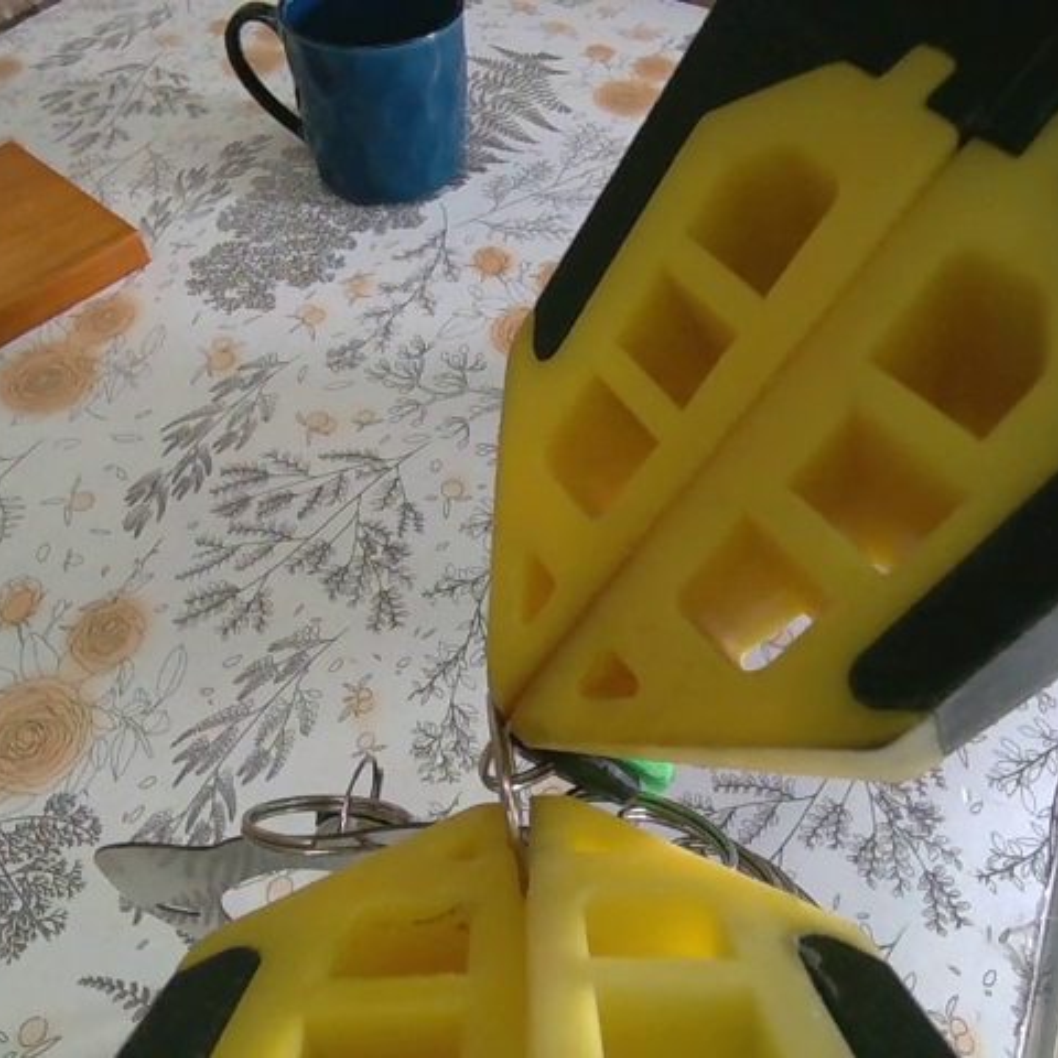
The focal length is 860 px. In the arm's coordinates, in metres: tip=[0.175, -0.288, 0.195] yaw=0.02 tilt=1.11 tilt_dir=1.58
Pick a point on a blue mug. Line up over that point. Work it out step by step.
Blue mug: at (369, 91)
Where the gripper would land: (528, 844)
Error right in the image ≈ -0.067 m
Error up in the image ≈ 0.374 m
Image right, in the arm's axes = (cos(yaw), sin(yaw)) = (cos(0.02), sin(0.02)) = (1.000, 0.020)
Image up, in the arm's axes = (-sin(yaw), cos(yaw)) = (-0.020, 1.000)
Move = error right × image right + error up × image up = -0.067 × (1.000, 0.020) + 0.374 × (-0.020, 1.000) = (-0.074, 0.373) m
Goal = tip + move = (0.175, -0.288) + (-0.074, 0.373) = (0.101, 0.085) m
Distance to move = √((-0.074)² + 0.373²) = 0.380 m
Lined up before moving (within 0.02 m)? 0.380 ≥ 0.02, so no
